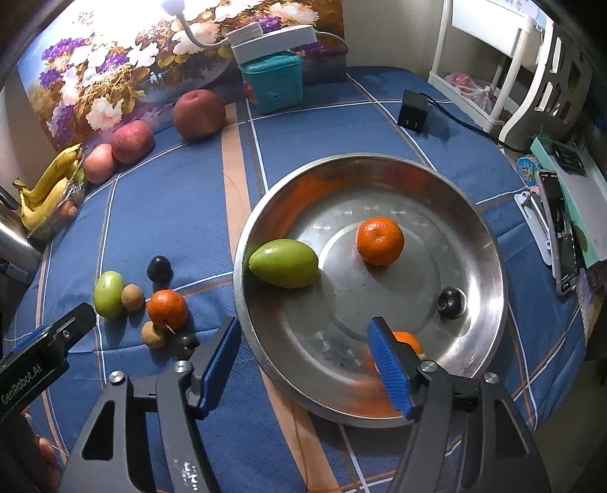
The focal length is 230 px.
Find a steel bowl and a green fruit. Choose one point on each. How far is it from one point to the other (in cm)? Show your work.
Steel bowl: at (306, 338), depth ≈ 17.6 cm
Green fruit: at (283, 262), depth ≈ 16.3 cm
Difference in the image plane ≈ 6.2 cm
Depth difference = 17.6 - 16.3 = 1.3 cm
Straight-line distance = √(difference in the image plane² + depth difference²) = √(6.2² + 1.3²) = 6.3 cm
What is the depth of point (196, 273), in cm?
20.2
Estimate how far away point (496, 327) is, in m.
0.13
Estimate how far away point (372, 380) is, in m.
0.16
